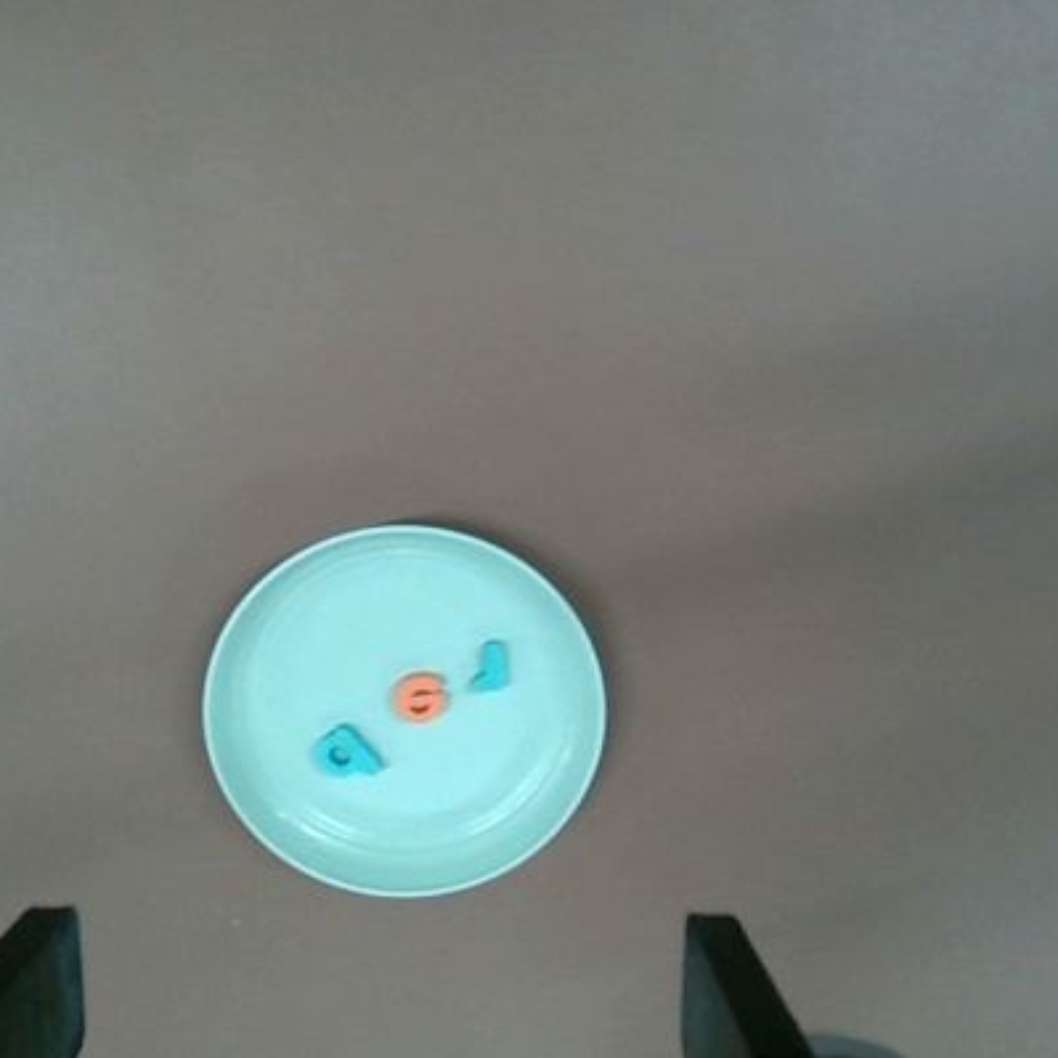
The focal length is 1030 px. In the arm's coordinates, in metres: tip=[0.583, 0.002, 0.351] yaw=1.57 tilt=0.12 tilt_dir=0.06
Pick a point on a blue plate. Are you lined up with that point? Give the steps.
Blue plate: pixel (404, 680)
Going straight down, the gripper lands at: (424, 529)
Offset right in the image ≈ -0.012 m
Offset up in the image ≈ -0.082 m
Image right, in the arm's axes = (cos(yaw), sin(yaw)) = (cos(1.57), sin(1.57)) = (0.001, 1.000)
Image up, in the arm's axes = (-sin(yaw), cos(yaw)) = (-1.000, 0.001)
Move = offset right * image right + offset up * image up = -0.012 * (0.001, 1.000) + (-0.082) * (-1.000, 0.001) = (0.082, -0.012) m
New position = tip + move = (0.583, 0.002) + (0.082, -0.012) = (0.665, -0.010) m
Distance to move = sqrt(0.082^2 + (-0.012)^2) = 0.083 m
Lined up (within 0.02 m)? 0.083 >= 0.02, so no
